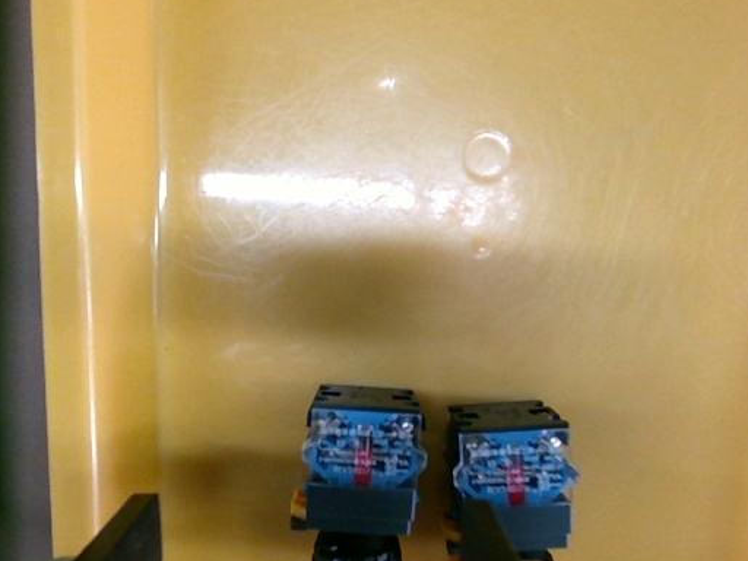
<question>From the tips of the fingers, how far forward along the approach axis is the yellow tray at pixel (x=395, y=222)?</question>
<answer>around 3.1 centimeters</answer>
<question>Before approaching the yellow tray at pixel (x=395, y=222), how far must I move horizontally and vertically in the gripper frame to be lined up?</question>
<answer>2.5 centimeters to the right / 8.5 centimeters up</answer>
